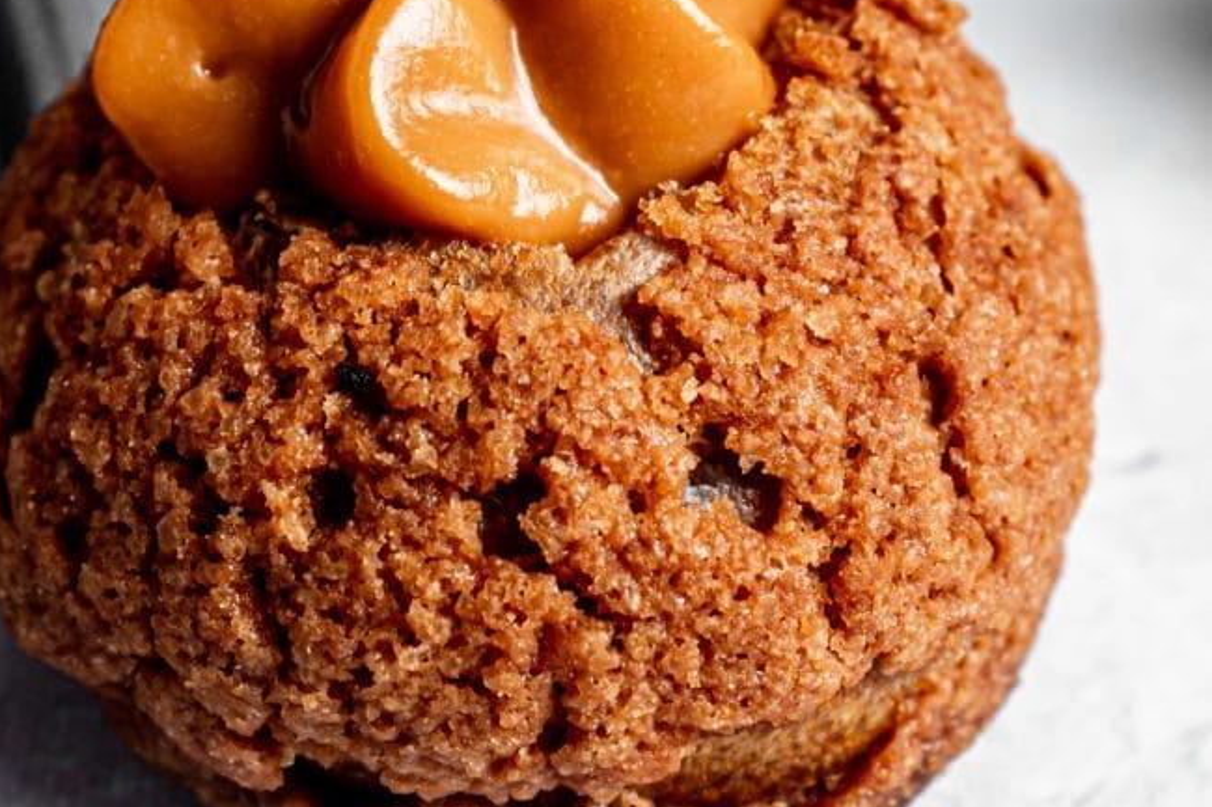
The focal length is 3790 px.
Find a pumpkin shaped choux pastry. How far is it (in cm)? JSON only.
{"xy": [524, 299], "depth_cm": 18.7}
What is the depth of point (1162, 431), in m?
0.234
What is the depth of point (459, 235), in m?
0.186
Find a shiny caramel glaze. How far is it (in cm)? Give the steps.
Location: (426, 45)
Edge pixels: (118, 6), (772, 92)
Span in pixels = sqrt((772 - 118)^2 + (92 - 6)^2) = 660 px
Actual span ≈ 3.3 cm
Distance = focal length * actual span / span in pixels = 3790 * 3.3 / 660 = 18.9 cm
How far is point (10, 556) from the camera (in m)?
0.195
